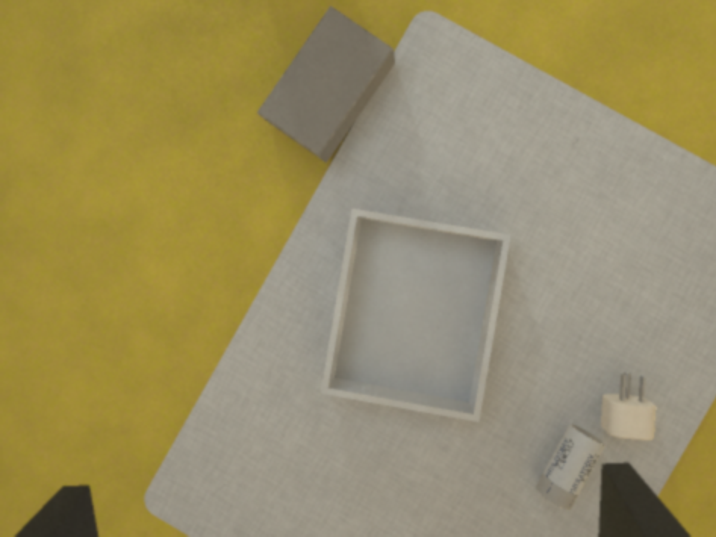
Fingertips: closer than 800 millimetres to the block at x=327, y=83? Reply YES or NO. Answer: YES
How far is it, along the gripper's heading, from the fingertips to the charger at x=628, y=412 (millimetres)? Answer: ~259 millimetres
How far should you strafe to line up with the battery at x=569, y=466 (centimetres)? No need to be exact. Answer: right 13 centimetres
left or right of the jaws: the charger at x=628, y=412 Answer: right
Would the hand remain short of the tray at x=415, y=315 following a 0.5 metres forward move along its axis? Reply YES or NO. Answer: NO
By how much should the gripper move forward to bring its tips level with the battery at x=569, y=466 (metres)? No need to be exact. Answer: ~0.26 metres
